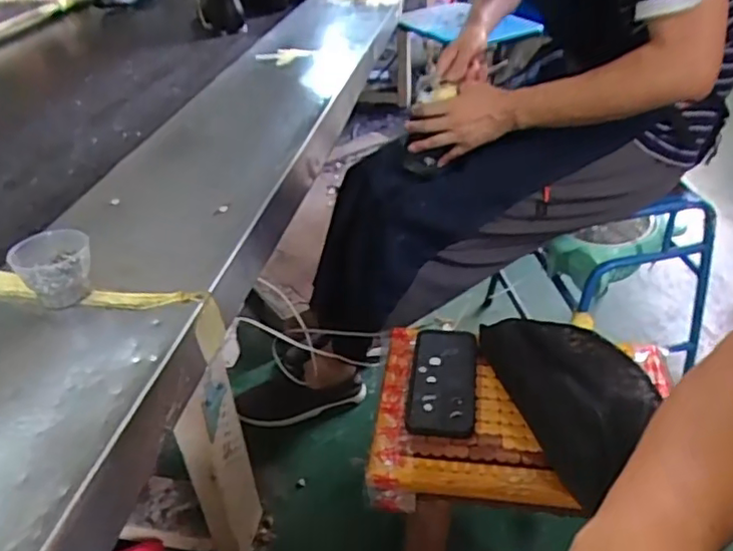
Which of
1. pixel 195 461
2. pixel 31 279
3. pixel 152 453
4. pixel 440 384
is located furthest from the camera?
pixel 195 461

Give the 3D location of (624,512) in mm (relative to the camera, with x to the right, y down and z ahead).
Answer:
(141, 129, 339)

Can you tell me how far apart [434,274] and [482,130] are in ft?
0.869

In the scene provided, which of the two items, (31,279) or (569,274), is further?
(569,274)

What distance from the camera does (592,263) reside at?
1.219 metres

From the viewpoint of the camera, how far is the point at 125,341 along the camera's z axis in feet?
1.610

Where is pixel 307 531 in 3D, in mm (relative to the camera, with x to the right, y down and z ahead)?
(-110, 475, 1151)

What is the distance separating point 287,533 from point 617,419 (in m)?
0.726

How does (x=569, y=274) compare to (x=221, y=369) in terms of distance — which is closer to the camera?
(x=221, y=369)

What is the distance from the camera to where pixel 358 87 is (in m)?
1.087

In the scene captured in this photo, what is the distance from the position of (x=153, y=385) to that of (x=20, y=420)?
0.303ft

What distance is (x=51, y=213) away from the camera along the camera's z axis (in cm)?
75.3

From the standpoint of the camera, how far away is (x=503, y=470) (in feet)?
2.184

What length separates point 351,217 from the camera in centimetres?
106.1

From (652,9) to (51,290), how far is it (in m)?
0.799

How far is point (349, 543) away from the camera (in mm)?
1140

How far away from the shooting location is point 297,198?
809mm

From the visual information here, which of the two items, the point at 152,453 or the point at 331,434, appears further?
the point at 331,434

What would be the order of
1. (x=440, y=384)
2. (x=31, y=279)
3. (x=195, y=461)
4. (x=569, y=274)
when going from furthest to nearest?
(x=569, y=274)
(x=195, y=461)
(x=440, y=384)
(x=31, y=279)

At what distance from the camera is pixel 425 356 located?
2.581ft

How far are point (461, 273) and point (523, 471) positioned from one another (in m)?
0.501

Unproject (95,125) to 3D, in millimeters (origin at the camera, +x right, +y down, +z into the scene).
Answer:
(-427, -236, 952)

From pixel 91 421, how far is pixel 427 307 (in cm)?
79.4
